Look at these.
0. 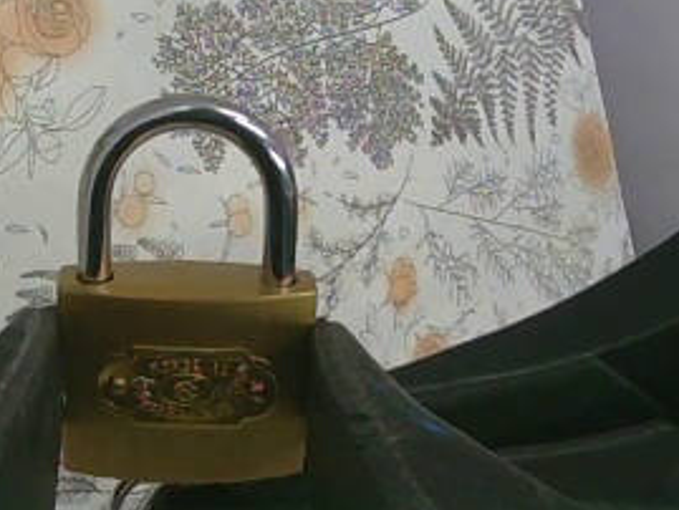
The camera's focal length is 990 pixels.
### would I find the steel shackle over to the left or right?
left

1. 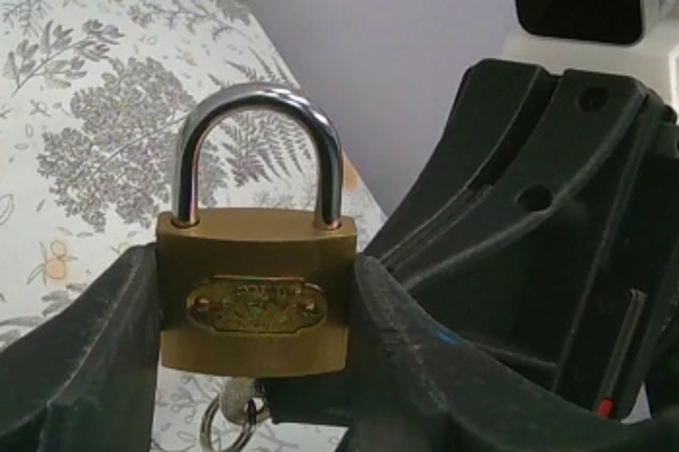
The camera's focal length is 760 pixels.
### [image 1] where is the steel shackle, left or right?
left

